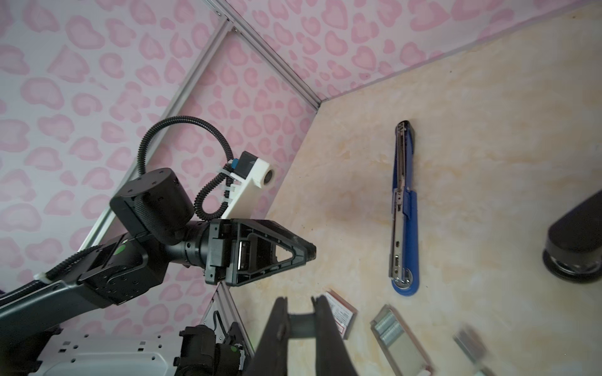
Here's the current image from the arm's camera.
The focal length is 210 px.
real length of the blue stapler? Measure in centimetres. Leave out the unit.
28.4
Estimate the real-world distance between the white-and-red barcoded box sleeve at [342, 312] and the blue stapler at [403, 221]. Measure in centimetres. Leave out the unit.
17.0
